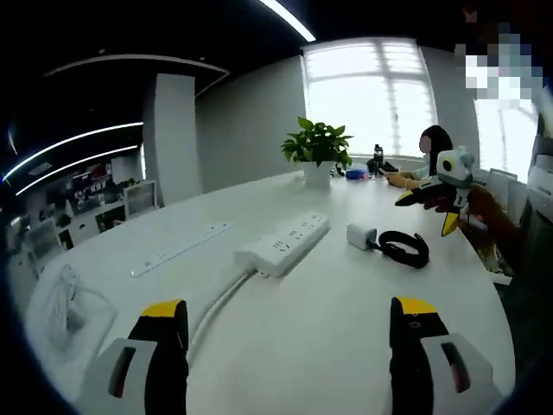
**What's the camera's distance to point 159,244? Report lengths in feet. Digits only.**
1.2

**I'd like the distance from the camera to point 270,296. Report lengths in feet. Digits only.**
0.7

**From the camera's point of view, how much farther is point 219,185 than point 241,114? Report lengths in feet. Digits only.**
2.4

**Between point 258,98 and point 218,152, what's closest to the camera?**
point 258,98

